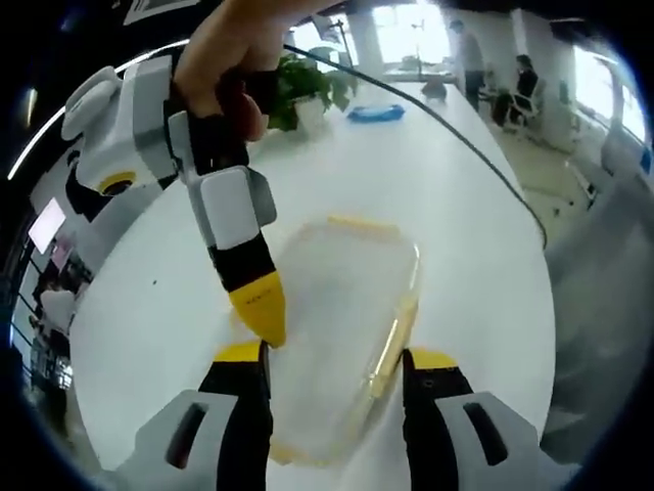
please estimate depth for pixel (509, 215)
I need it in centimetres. 23.1cm
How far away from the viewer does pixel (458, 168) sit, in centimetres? 32.8cm
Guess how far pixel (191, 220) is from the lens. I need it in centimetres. 44.9cm
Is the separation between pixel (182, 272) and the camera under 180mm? No
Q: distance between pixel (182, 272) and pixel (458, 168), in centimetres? 53.5cm
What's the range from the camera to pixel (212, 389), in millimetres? 60mm
